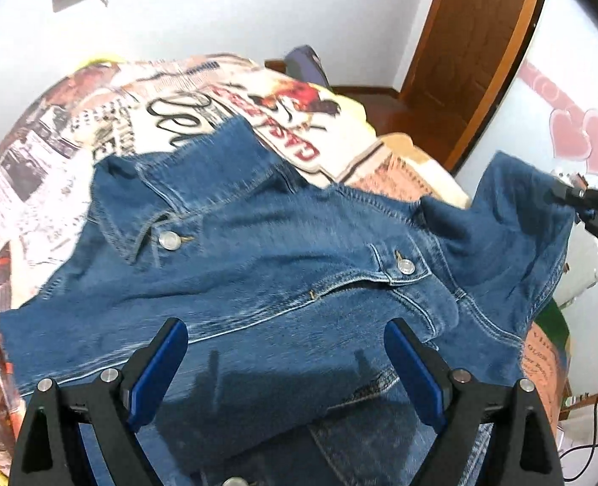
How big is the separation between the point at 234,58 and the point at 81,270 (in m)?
0.621

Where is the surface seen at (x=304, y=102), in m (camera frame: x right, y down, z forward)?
(0.012, -0.247, 0.412)

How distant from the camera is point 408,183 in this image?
331 millimetres

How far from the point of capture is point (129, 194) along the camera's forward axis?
0.203 metres

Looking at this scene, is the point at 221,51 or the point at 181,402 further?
the point at 221,51

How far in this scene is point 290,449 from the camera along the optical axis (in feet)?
0.443

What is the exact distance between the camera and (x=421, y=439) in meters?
0.129

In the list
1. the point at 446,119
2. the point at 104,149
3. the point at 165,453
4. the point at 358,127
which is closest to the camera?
the point at 165,453

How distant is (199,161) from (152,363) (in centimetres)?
20.9

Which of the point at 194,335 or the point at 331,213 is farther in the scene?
the point at 331,213

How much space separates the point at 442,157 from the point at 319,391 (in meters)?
1.774

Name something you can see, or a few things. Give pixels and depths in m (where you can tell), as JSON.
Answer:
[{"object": "printed cover", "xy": [72, 146]}, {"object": "blue denim jacket", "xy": [269, 265], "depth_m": 0.215}, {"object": "wooden door", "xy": [467, 48]}]

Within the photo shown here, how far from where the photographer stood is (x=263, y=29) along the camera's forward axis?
3.511 ft

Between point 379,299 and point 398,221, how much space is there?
117mm

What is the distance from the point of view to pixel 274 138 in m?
0.325

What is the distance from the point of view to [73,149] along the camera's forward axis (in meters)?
0.300

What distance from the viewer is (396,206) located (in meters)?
0.296

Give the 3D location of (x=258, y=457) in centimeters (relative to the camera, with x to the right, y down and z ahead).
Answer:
(-2.5, 14.3, 12.9)
